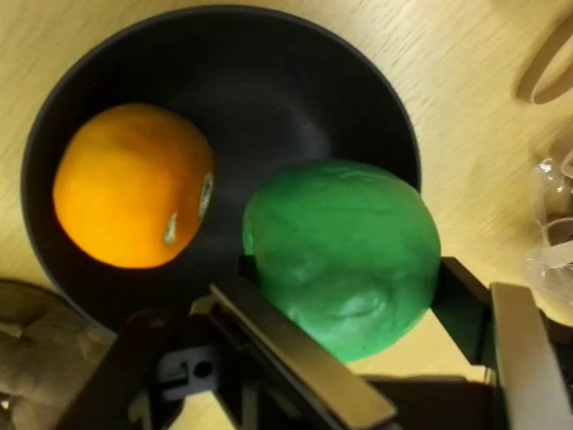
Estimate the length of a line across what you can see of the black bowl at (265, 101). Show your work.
Physical size ≈ 15.9 cm
Opposite edges: (27, 229), (368, 60)
Size in pixels = √((368 − 27)² + (229 − 60)²) = 381 px
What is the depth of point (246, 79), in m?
0.221
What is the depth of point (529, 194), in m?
0.284
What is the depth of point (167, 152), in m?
0.182
